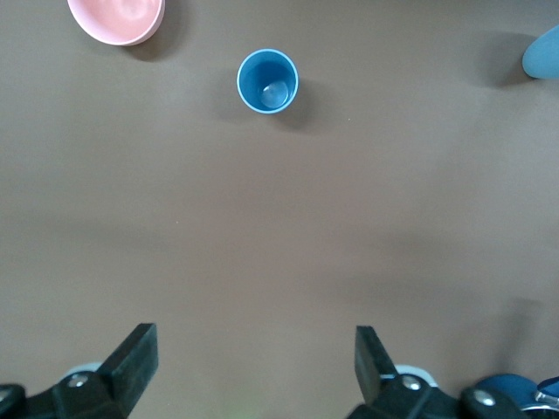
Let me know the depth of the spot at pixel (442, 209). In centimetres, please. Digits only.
56.2
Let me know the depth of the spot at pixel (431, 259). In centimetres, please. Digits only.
58.2
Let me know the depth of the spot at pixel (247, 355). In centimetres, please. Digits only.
64.1
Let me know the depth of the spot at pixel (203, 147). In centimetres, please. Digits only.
55.9
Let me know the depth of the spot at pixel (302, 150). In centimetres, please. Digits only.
55.3
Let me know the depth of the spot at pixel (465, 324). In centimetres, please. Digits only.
60.5
